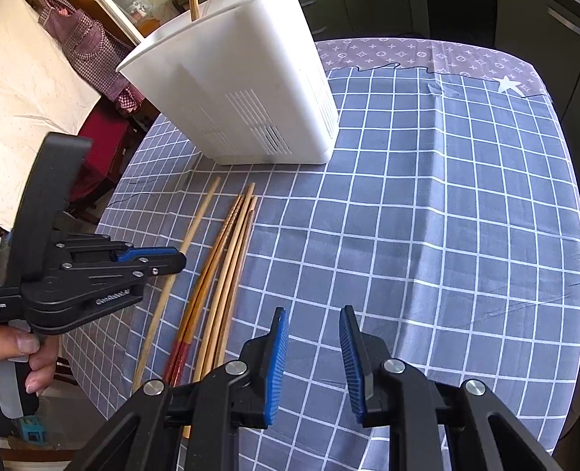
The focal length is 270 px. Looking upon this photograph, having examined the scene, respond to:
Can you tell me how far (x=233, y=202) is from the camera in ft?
0.835

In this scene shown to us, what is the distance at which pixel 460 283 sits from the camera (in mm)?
153

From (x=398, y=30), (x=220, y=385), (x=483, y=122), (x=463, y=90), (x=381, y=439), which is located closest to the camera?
(x=220, y=385)

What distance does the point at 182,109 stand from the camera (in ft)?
0.638

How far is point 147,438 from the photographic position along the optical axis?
0.150 feet

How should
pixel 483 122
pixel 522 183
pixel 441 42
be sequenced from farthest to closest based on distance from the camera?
1. pixel 441 42
2. pixel 483 122
3. pixel 522 183

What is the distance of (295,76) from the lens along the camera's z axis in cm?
14.8

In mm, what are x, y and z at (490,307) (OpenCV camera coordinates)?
(132, 46, 139)

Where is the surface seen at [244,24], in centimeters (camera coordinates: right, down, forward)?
(-2.6, -11.1, 10.9)

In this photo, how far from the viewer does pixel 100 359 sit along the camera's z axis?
0.838ft

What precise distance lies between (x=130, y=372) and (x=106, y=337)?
6.9 cm

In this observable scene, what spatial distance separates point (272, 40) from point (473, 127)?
0.190m

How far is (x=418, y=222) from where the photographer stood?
7.02 inches

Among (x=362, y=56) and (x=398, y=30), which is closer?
(x=362, y=56)

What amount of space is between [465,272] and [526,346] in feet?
0.237

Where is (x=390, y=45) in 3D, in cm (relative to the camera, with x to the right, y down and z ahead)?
(12.6, -25.5, 27.5)

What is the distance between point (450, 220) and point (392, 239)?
4.7 cm

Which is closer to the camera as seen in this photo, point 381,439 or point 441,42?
point 381,439

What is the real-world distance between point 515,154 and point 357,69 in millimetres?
199

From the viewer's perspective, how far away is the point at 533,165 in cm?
15.6

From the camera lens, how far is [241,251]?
224 mm

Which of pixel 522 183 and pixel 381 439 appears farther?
pixel 522 183

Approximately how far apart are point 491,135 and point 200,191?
0.974 feet
